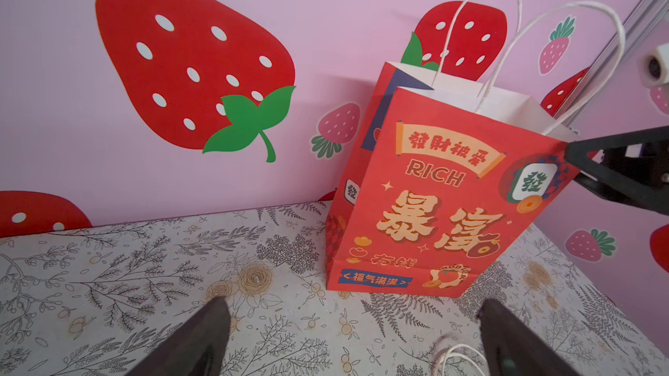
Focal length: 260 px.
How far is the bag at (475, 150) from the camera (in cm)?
25.4
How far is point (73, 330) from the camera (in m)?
0.247
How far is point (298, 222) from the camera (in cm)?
41.1
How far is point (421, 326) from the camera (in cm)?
34.6
